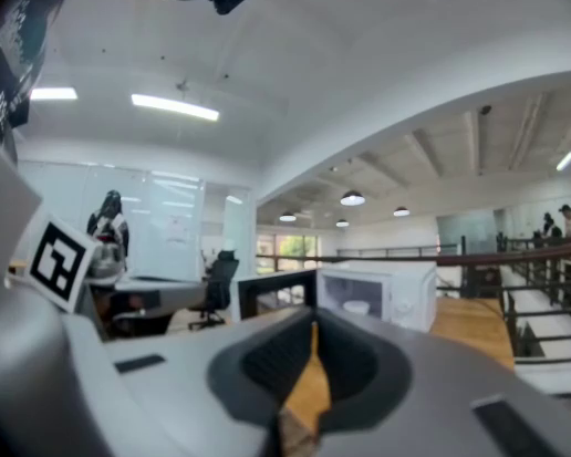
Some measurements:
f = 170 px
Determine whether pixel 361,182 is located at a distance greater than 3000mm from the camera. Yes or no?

yes

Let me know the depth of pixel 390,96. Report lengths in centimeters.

110.3

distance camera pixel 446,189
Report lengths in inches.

139.7

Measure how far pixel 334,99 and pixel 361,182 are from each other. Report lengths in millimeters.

3700

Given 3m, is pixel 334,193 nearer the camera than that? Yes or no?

no

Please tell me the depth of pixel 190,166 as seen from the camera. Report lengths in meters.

2.946

